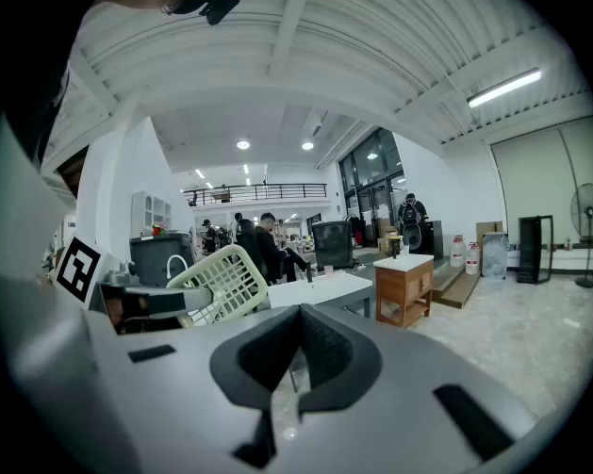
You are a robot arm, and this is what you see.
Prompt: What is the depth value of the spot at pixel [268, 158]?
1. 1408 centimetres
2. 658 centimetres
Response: 2. 658 centimetres

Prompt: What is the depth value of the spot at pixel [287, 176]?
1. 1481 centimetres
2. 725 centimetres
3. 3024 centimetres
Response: 2. 725 centimetres

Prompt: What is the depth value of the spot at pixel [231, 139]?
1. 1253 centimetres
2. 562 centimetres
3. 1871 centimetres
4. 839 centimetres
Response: 2. 562 centimetres

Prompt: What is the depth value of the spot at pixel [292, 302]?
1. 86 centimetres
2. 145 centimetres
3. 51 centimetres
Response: 1. 86 centimetres

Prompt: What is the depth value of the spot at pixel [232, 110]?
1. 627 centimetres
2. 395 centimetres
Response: 2. 395 centimetres

